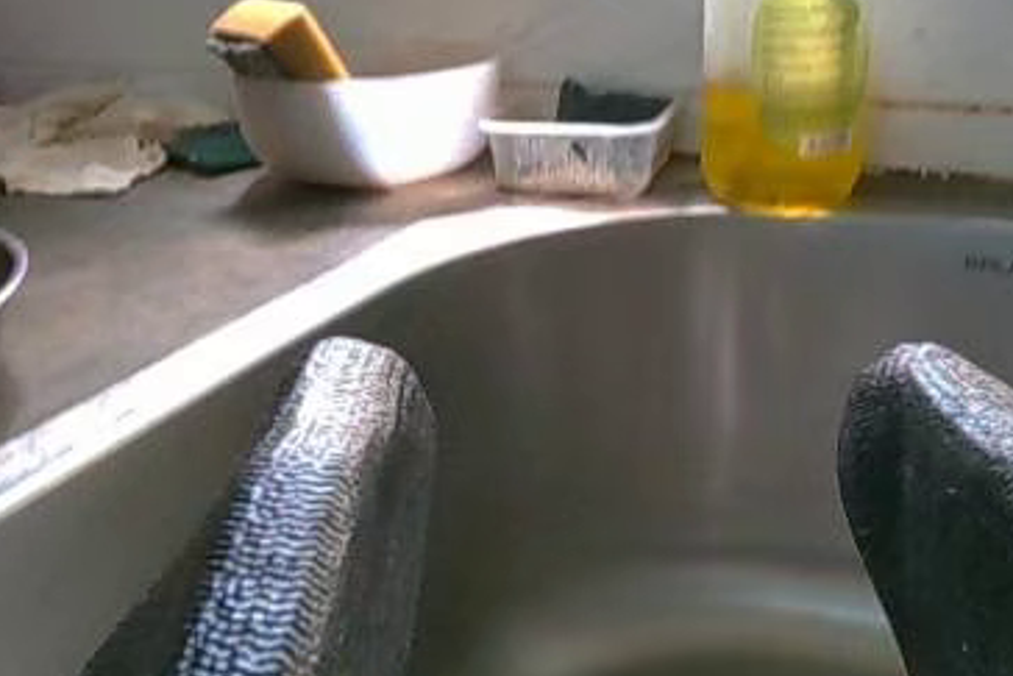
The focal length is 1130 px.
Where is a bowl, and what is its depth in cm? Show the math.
Location: (388, 129)
Edges: (245, 133), (478, 122)
Span in the image = √((478 − 245)² + (133 − 122)²) = 233 px
Real span ≈ 11.0 cm
Depth = focal length × real span ÷ span in the image = 1130 × 11.0 ÷ 233 = 53.3 cm
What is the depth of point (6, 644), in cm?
26.1
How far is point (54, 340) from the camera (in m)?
0.36
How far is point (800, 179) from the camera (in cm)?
46.8
